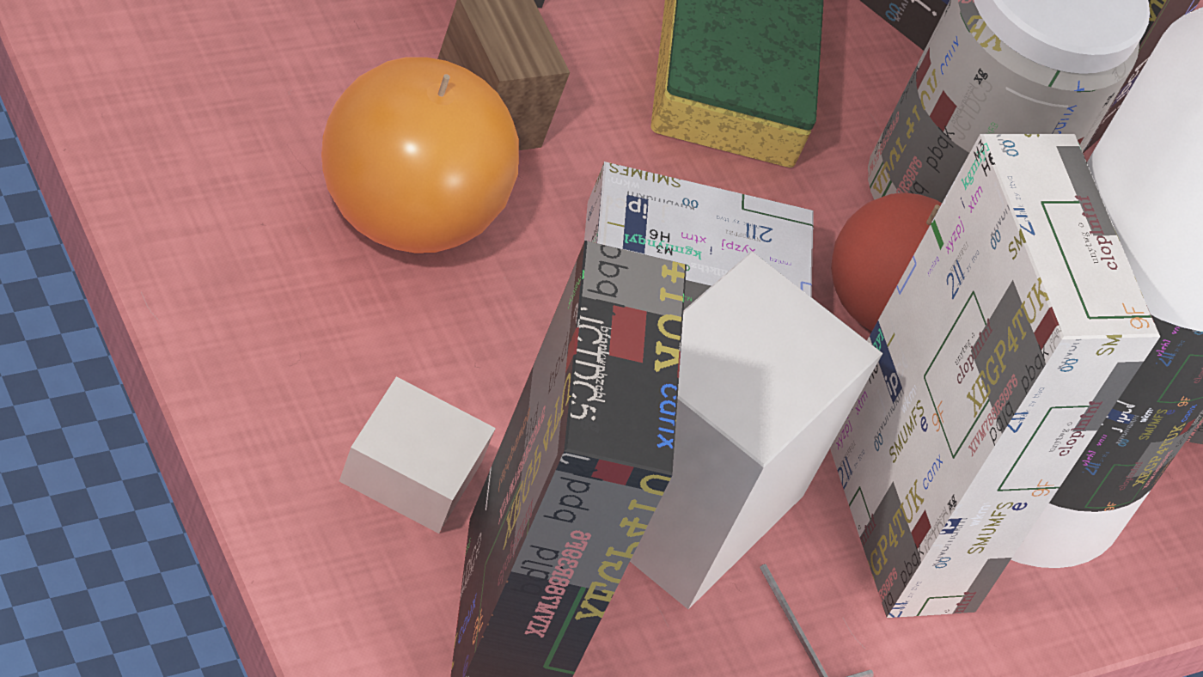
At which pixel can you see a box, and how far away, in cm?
[575,470], 95.0 cm

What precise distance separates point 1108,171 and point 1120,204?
14mm

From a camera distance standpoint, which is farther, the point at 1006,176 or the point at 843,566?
the point at 843,566

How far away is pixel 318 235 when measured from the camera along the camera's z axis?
3.913 feet

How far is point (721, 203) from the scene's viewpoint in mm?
1225

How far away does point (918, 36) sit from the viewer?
1353 millimetres

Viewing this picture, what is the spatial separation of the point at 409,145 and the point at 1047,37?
0.838ft

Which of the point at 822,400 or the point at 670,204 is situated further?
the point at 670,204

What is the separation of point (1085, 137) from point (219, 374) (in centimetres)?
36.9

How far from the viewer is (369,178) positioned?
1.151 metres

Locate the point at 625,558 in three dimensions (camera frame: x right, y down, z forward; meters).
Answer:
(0.008, 0.073, 0.985)

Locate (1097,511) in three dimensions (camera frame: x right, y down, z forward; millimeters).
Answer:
(193, 67, 1160)

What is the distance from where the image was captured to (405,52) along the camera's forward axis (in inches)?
49.91

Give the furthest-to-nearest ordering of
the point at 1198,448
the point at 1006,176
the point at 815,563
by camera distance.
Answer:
the point at 1198,448, the point at 815,563, the point at 1006,176

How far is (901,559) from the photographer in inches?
44.74

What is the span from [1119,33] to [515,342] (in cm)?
27.1

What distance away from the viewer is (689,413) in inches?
41.97

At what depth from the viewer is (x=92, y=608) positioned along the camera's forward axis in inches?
80.56
